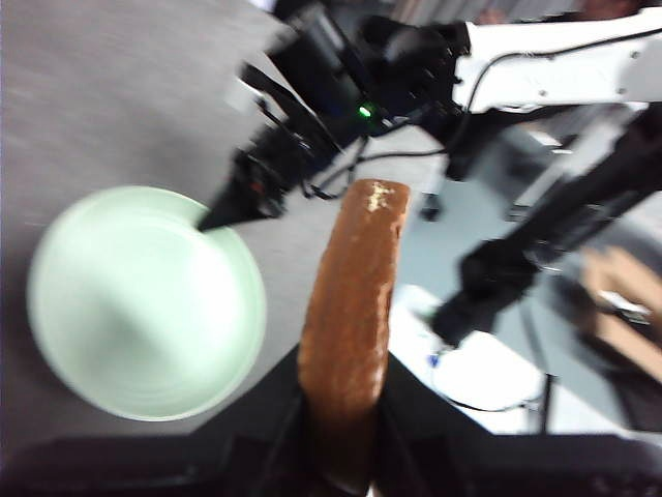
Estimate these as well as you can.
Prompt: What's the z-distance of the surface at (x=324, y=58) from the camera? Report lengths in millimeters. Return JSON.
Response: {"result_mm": 373}

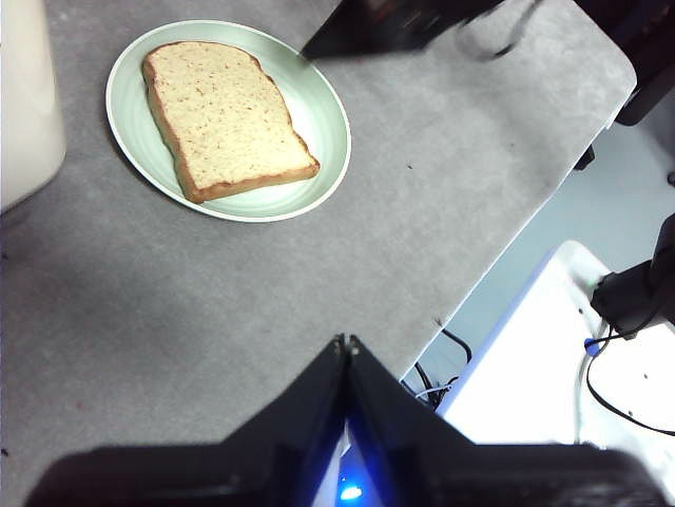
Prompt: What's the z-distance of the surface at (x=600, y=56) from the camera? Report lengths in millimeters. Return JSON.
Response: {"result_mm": 726}

